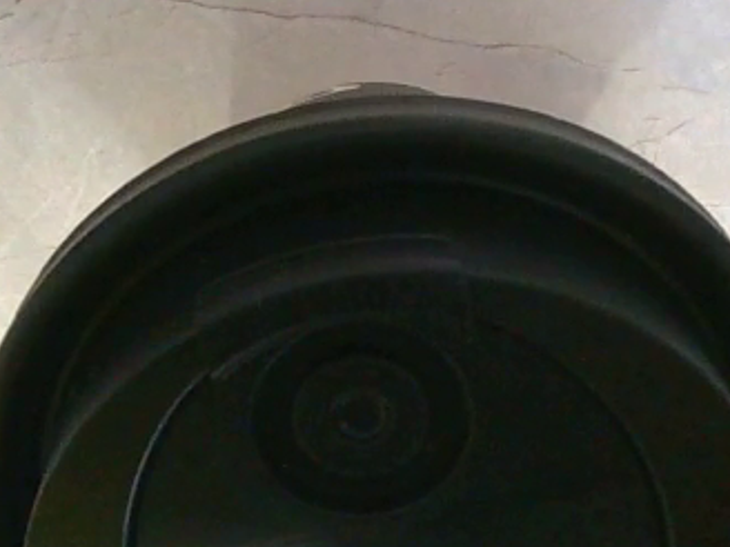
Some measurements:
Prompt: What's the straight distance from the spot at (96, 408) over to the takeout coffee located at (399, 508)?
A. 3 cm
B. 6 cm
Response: A. 3 cm

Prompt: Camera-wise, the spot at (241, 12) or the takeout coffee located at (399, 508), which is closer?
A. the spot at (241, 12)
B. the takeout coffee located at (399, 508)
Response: B. the takeout coffee located at (399, 508)

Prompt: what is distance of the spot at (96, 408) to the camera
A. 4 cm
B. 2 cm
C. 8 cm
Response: C. 8 cm

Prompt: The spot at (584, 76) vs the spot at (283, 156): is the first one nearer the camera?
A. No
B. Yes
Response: A. No

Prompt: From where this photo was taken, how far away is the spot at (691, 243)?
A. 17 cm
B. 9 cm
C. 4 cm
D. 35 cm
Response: B. 9 cm

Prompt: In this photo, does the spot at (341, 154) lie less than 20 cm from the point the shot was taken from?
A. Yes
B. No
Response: A. Yes

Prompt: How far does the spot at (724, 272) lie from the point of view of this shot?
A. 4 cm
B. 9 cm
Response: B. 9 cm

